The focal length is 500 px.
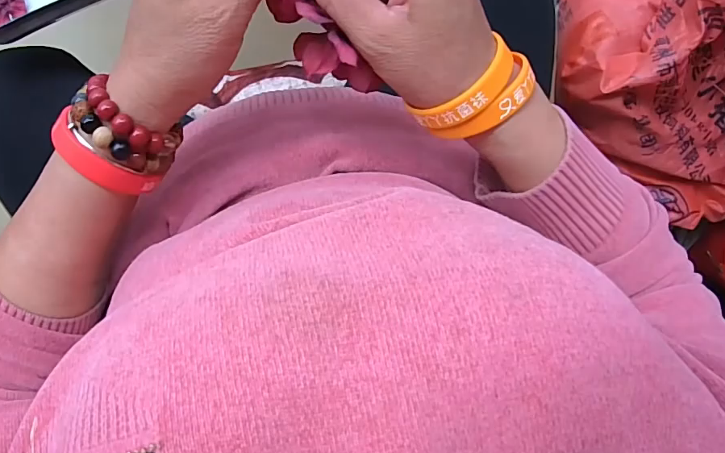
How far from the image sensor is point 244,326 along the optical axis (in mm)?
145

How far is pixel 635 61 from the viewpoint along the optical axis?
597mm

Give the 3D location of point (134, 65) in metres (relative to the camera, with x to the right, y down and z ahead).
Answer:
(-0.099, -0.073, 0.194)

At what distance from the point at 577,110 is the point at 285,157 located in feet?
1.788

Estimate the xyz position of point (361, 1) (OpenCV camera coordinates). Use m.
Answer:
(0.001, -0.099, 0.202)

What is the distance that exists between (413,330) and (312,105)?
0.199 metres

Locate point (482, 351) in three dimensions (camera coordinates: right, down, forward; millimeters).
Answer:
(37, 37, 145)

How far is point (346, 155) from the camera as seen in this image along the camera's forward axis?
10.83 inches

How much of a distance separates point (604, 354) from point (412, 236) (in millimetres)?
80

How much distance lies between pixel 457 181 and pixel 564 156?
0.073 meters

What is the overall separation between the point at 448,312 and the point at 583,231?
0.149 m

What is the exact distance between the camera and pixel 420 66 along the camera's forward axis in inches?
8.16

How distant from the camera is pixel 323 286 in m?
0.157

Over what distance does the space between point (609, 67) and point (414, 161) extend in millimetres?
482

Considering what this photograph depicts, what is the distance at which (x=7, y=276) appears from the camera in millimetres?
209

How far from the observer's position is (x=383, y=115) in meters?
0.305

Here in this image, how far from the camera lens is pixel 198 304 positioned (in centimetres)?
15.5

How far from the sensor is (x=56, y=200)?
0.208m
